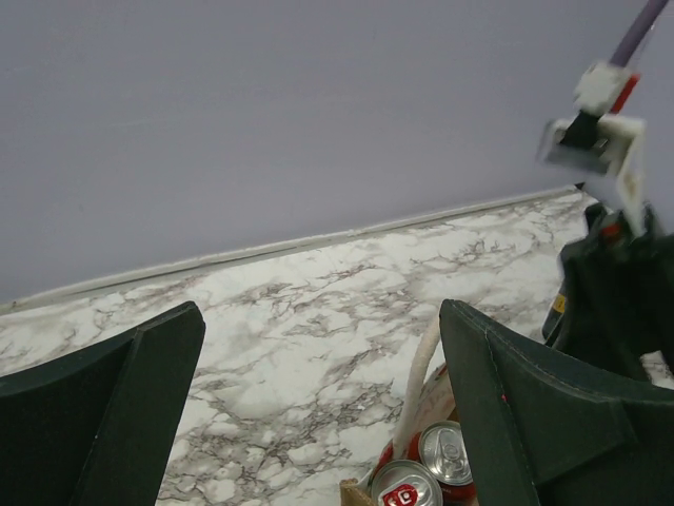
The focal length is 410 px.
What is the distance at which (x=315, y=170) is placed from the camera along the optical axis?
2.211 ft

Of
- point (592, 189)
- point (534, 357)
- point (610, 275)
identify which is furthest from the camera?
point (592, 189)

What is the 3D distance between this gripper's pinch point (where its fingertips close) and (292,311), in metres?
0.469

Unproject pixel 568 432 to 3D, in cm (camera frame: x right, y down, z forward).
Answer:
(3.7, 2.9, 6.7)

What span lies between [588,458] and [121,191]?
0.646 meters

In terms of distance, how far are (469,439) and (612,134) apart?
167 mm

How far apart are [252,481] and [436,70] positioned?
0.614 metres

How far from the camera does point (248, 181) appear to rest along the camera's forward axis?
645 mm

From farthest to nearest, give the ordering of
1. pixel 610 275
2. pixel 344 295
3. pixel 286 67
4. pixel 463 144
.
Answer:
pixel 463 144 → pixel 344 295 → pixel 286 67 → pixel 610 275

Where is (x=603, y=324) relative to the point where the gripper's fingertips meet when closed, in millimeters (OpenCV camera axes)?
(138, 14, 54)

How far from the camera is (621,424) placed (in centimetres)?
5.4

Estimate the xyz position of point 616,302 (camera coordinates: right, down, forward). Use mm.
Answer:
(136, 21, 202)

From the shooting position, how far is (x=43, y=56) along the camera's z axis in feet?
1.524

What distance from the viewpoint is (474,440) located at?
11.4cm

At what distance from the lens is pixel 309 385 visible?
51.5cm

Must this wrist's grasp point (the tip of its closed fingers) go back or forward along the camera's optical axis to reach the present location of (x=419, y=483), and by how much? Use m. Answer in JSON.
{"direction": "forward", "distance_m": 0.152}

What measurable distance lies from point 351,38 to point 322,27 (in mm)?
44

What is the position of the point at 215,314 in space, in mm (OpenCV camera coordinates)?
(-183, 82, 602)

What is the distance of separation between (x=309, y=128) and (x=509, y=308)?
1.333 feet

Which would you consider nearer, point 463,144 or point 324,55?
point 324,55

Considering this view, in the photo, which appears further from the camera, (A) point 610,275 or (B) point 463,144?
(B) point 463,144

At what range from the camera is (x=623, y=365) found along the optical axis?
0.206 m

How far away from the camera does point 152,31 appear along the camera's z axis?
48.4 centimetres

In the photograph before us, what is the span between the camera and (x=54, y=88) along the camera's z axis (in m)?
0.485

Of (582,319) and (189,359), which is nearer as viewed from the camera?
(189,359)

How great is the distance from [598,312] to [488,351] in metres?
0.135

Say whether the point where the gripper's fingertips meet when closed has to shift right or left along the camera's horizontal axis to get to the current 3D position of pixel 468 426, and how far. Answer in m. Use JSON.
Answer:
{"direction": "right", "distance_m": 0.044}
